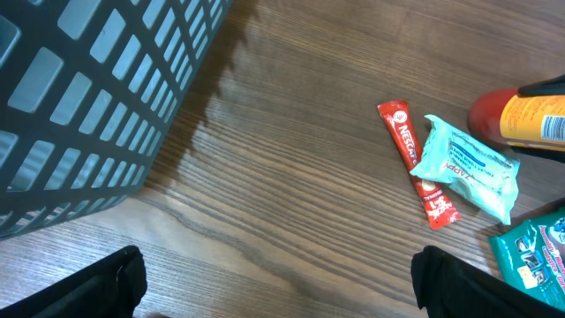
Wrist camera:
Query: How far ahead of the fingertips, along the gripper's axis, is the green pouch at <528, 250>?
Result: 6.6 in.
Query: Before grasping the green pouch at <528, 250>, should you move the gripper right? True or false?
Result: True.
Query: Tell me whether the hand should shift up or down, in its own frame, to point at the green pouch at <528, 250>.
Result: Down.
